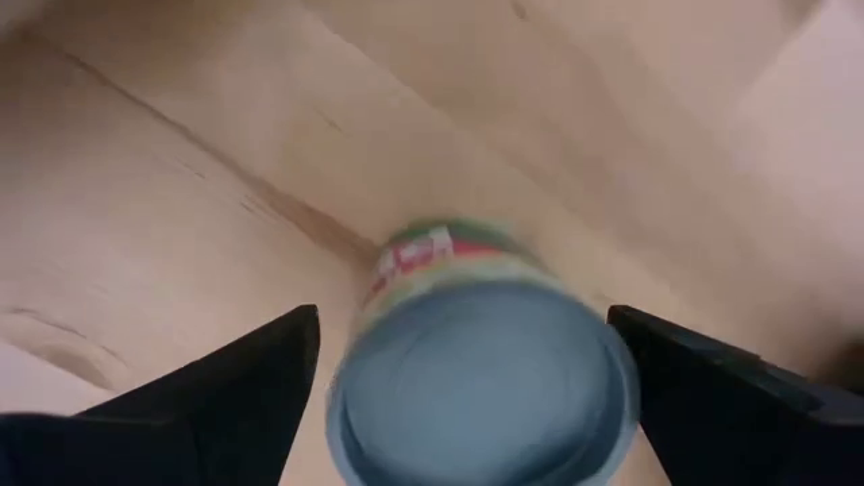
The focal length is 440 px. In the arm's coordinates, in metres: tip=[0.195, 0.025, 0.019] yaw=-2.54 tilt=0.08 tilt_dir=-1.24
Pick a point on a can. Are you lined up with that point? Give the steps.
Can: pixel (481, 358)
Going straight down, the gripper lands at: (470, 321)
Error right in the image ≈ 0.001 m
Error up in the image ≈ 0.001 m
Image right, in the arm's axes = (cos(yaw), sin(yaw)) = (cos(-2.54), sin(-2.54)) = (-0.824, -0.566)
Image up, in the arm's axes = (-sin(yaw), cos(yaw)) = (0.566, -0.824)
Move = error right × image right + error up × image up = 0.001 × (-0.824, -0.566) + 0.001 × (0.566, -0.824) = (0.000, -0.001) m
Target = tip + move = (0.195, 0.025) + (0.000, -0.001) = (0.195, 0.024) m
Distance to move = √(0.000² + (-0.001)²) = 0.001 m
Lined up (within 0.02 m)? 0.001 < 0.02, so yes
